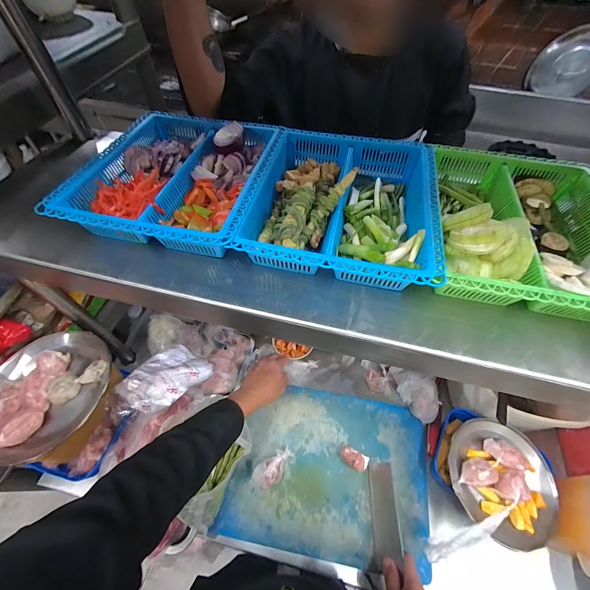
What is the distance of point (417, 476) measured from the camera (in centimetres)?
59.3

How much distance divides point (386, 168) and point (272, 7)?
5.571ft

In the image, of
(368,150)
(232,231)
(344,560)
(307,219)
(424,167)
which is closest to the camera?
(232,231)

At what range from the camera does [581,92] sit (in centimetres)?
147.2

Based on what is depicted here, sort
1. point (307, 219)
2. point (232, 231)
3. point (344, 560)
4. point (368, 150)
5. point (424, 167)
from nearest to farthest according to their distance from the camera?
point (232, 231)
point (307, 219)
point (424, 167)
point (368, 150)
point (344, 560)

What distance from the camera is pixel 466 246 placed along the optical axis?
0.278 metres

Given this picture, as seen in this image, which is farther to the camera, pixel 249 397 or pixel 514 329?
pixel 249 397

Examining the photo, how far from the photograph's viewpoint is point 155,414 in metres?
0.581

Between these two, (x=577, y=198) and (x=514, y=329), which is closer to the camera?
(x=514, y=329)

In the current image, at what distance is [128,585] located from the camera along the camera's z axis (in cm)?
29.9

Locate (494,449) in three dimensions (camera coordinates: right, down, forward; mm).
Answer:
(384, 298, 544)

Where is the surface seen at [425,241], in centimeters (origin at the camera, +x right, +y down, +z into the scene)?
(13.8, -5.7, 29.9)

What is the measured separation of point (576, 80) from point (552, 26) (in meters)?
0.316

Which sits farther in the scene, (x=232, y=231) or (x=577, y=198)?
(x=577, y=198)

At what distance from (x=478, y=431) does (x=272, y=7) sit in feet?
6.724

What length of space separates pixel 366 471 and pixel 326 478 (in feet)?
0.279

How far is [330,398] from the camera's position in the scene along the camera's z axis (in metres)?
0.678

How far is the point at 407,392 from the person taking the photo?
0.634m

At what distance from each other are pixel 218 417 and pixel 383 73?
2.514 feet

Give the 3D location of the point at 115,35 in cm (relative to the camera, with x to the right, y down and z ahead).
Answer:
(-35.1, -50.8, 55.3)

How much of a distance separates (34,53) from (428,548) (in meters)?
0.959

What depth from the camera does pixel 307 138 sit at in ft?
1.389

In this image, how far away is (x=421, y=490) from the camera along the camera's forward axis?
0.579m
